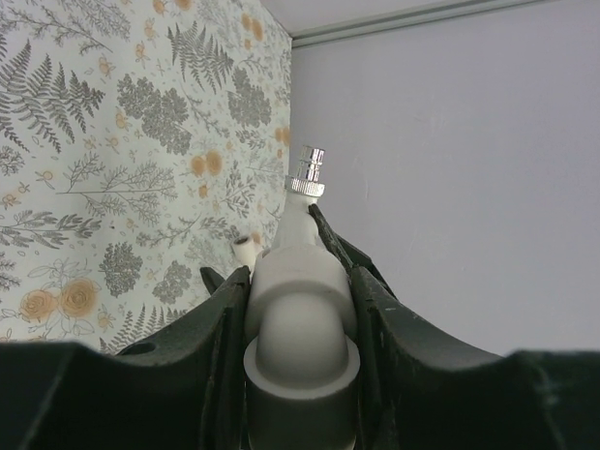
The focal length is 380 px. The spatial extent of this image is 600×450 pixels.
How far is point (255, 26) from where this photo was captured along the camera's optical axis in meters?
0.720

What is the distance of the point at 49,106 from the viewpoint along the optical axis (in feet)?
1.207

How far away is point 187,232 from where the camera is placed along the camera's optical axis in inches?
21.61

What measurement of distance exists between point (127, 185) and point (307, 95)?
22.07 inches

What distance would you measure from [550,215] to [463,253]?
17.1 centimetres

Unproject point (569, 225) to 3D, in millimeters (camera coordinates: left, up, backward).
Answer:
(-502, -2, -688)

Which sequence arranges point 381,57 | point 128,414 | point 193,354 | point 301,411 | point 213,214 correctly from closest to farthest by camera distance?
point 128,414 → point 193,354 → point 301,411 → point 213,214 → point 381,57

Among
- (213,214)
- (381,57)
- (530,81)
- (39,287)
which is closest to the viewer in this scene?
(39,287)

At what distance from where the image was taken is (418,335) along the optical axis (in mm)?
81

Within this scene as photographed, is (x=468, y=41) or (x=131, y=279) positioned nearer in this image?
(x=131, y=279)

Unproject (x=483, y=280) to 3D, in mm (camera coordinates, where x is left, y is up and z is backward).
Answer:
(-366, -110, -743)

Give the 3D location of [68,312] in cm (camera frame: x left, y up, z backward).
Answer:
(23.5, -8.8, -38.5)

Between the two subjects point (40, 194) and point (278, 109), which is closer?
point (40, 194)

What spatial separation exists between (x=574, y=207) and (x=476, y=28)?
1.319ft

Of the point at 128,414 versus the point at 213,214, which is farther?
the point at 213,214

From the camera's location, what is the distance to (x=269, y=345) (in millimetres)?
102

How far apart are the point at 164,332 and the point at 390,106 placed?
81.7 cm

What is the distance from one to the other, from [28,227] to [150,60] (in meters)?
0.256

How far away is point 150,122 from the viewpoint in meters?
0.485

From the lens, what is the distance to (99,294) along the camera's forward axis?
41.8cm

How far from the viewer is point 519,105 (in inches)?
28.51

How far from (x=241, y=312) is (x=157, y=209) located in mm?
421

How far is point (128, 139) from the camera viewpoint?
45.3 cm
